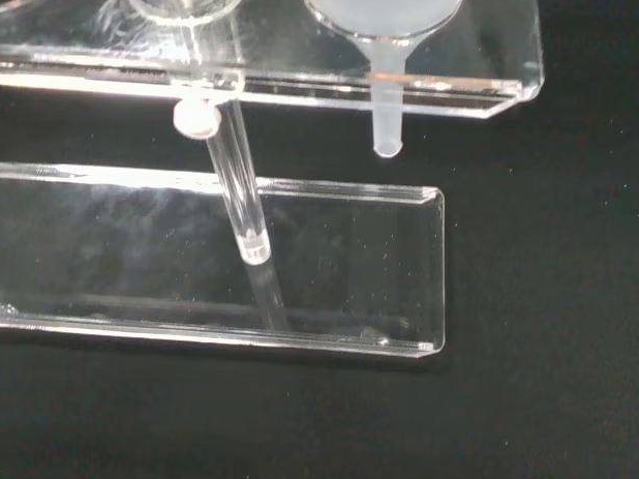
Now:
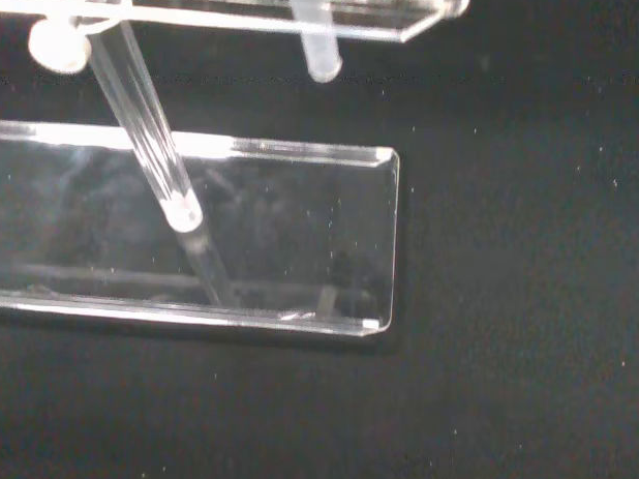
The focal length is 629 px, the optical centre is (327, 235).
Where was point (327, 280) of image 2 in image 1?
[383, 307]
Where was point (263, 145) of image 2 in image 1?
[320, 186]
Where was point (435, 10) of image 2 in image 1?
[513, 95]
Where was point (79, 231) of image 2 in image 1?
[161, 265]
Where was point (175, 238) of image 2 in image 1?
[244, 271]
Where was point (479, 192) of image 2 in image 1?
[517, 226]
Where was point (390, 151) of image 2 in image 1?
[435, 190]
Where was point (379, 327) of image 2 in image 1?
[434, 349]
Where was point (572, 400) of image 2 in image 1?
[610, 413]
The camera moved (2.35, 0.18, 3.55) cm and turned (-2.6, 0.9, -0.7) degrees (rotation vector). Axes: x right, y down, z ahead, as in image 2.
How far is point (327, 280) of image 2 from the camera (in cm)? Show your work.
Same point in image 1: (383, 307)
Lens distortion: small
Without the rotation = (383, 307) rotated by (2.6, -0.9, 0.7) degrees = (372, 279)
Disparity in x = 372 - 327 = 45 px
Pixels from centre = 372 - 327 = 45 px
Depth = (focal length · move right - pixels from centre · move ahead) / disparity = (629 · 2.35 - 45 · 3.55) / 45 = (1478.15 - 159.75) / 45 = 1318.4 / 45 = 29.3 cm
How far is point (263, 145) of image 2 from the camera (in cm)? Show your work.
Same point in image 1: (320, 186)
Lens distortion: small
Without the rotation = (320, 186) rotated by (2.6, -0.9, 0.7) degrees = (311, 157)
Disparity in x = 311 - 263 = 48 px
Pixels from centre = 311 - 327 = -16 px
Depth = (focal length · move right - pixels from centre · move ahead) / disparity = (629 · 2.35 - (-16) · 3.55) / 48 = (1478.15 - (-56.8)) / 48 = 1534.95 / 48 = 32.0 cm
